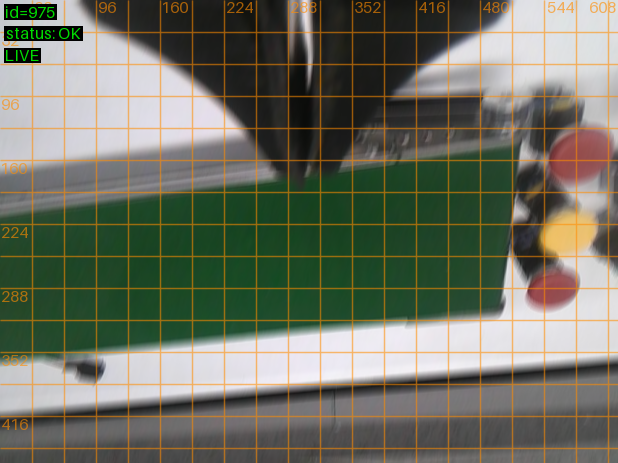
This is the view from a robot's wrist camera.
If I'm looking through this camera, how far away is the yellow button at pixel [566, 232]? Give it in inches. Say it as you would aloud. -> thirteen inches
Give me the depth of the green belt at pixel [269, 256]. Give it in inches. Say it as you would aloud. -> fourteen inches
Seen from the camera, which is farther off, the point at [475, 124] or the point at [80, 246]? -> the point at [80, 246]
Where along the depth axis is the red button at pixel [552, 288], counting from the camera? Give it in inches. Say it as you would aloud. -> fourteen inches
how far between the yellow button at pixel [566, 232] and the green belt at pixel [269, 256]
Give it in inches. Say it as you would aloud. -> eight inches
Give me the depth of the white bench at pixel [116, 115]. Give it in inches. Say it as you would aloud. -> fourteen inches
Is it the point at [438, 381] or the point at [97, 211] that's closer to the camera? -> the point at [97, 211]
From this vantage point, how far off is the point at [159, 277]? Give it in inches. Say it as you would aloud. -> fifteen inches
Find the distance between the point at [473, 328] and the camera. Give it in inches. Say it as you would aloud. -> twenty inches
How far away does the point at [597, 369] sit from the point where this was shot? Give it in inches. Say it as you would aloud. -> twenty-one inches
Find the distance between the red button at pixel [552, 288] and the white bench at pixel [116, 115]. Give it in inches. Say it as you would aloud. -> fourteen inches
